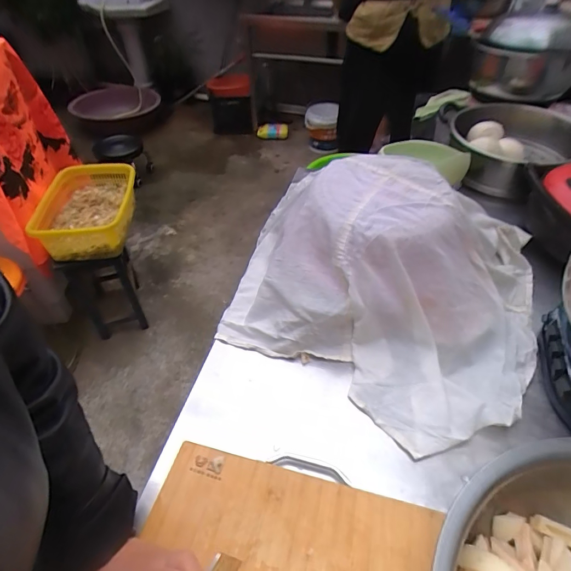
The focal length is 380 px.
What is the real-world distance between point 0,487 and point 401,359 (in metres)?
0.500

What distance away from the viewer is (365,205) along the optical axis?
0.594m

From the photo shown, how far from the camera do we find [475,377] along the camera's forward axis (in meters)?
0.569

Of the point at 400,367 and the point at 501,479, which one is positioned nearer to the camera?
the point at 501,479

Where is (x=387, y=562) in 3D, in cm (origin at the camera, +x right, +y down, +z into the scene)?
(10.5, 28.6, 39.7)

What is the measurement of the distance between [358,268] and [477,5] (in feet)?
5.811

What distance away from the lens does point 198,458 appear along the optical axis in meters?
0.478

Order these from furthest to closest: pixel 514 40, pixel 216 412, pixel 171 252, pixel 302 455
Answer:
pixel 171 252
pixel 514 40
pixel 216 412
pixel 302 455

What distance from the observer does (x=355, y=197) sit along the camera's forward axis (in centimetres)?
60.9

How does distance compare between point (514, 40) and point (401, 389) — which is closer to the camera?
point (401, 389)

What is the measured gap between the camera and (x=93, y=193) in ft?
4.845

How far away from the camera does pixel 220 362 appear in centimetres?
61.0

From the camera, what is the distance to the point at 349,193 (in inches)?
24.27

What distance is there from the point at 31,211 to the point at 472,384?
1434 millimetres

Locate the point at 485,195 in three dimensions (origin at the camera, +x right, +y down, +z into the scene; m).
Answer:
(0.493, -0.221, 0.949)

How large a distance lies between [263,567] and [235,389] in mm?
230

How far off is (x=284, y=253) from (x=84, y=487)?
0.412m

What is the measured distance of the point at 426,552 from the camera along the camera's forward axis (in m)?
0.399

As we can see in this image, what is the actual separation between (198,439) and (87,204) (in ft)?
4.133

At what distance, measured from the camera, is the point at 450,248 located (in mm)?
576

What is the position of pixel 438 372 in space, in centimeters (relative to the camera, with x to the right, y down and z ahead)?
(22.3, 12.8, 56.1)

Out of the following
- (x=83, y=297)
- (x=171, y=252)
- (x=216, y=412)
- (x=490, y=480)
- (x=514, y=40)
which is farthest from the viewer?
(x=171, y=252)

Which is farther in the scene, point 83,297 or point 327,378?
point 83,297
